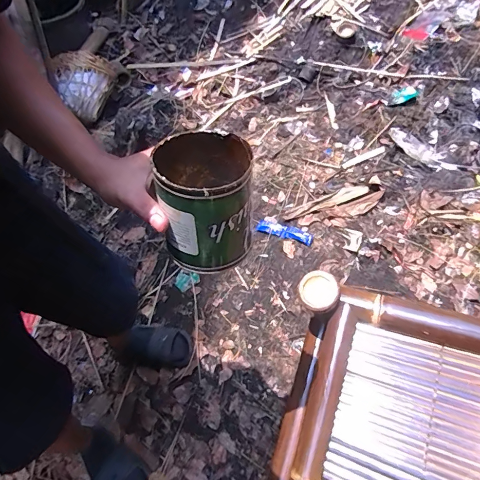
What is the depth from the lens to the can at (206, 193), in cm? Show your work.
Edges: (199, 130), (199, 273)
Real size across the line of sight: about 15.1 cm
Apparent size = 273 - 130 = 143 px
Focal length: about 380 px
Distance = focal length * real size / apparent size = 380 * 15.1 / 143 = 40.1 cm
